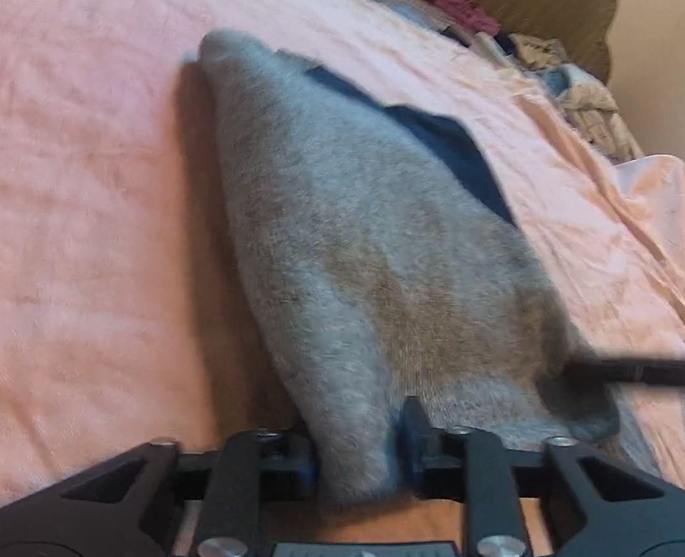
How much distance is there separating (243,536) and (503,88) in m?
0.81

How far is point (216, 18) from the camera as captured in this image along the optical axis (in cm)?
32.8

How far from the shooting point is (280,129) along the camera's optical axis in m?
0.18

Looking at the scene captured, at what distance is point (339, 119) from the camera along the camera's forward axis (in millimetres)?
212

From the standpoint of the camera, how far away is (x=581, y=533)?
0.06 m

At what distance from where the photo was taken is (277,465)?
92 mm

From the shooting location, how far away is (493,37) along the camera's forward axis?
139.2 cm

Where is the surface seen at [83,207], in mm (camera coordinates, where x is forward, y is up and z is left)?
(159, 27, 98)

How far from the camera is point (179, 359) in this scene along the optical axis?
14.6 centimetres

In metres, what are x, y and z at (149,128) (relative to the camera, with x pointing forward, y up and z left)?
(0.205, 0.071, 0.092)

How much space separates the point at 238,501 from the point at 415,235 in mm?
141

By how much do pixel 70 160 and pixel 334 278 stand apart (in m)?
0.12

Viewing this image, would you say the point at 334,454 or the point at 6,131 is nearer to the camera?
the point at 334,454

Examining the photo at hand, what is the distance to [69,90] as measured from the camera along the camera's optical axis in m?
0.19

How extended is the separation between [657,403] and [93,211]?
1.370ft

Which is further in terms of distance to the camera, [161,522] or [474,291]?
[474,291]

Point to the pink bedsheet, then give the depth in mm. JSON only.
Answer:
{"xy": [20, 190], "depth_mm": 146}

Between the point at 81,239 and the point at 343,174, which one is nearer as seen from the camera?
the point at 81,239
